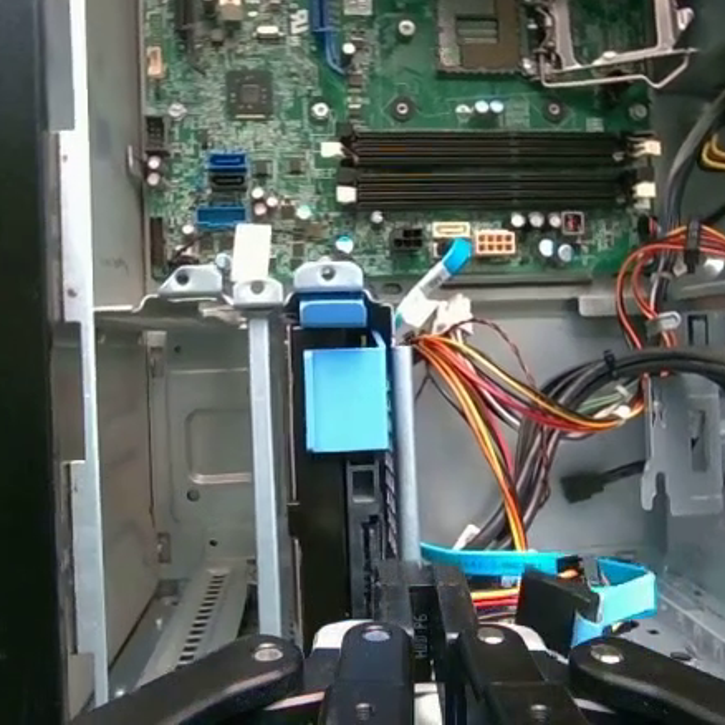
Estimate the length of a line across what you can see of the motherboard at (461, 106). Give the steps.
Physical span ≈ 24.1 cm
Edges: (146, 106), (649, 106)
Span in the image = 649 − 146 = 503 px
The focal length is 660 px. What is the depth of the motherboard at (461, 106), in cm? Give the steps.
Distance from the camera = focal length × physical span ÷ span in the image = 660 × 24.1 ÷ 503 = 31.6 cm
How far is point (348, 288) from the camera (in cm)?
16.5
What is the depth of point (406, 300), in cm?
26.0
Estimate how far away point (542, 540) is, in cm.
32.9
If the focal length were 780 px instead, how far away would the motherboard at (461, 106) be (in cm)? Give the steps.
Distance from the camera = focal length × physical span ÷ span in the image = 780 × 24.1 ÷ 503 = 37.4 cm
